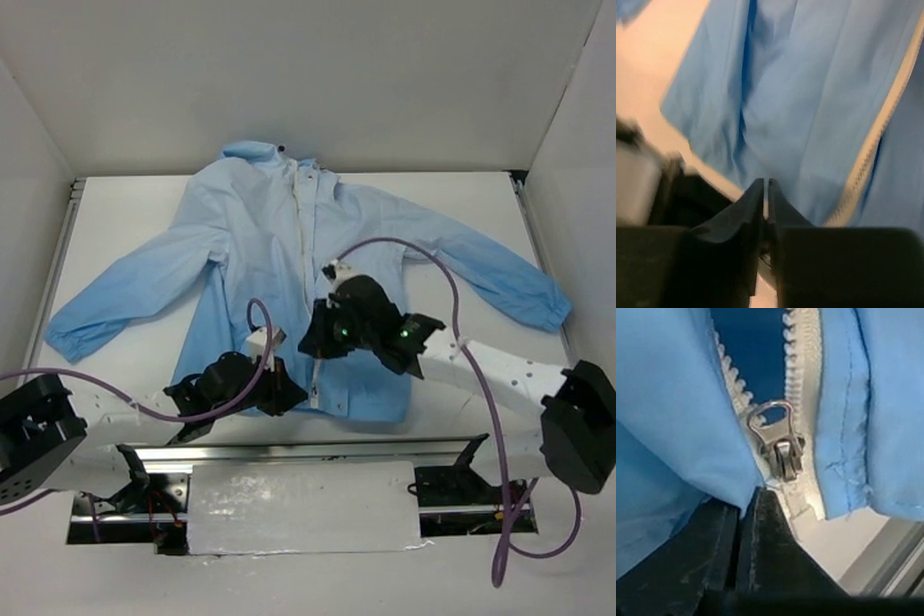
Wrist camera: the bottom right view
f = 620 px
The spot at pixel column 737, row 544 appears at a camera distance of one hundred seven millimetres.
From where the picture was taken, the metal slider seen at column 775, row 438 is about one hundred forty millimetres away.
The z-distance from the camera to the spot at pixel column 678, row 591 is eighty-four millimetres.
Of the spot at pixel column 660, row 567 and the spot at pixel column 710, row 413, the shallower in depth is the spot at pixel column 660, row 567.
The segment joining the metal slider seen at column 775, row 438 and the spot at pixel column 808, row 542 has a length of ninety-one millimetres.
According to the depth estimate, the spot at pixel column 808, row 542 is two hundred twenty-four millimetres from the camera.
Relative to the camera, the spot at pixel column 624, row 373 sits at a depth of one hundred twenty millimetres.
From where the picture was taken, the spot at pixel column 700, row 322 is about one hundred twenty-three millimetres away.
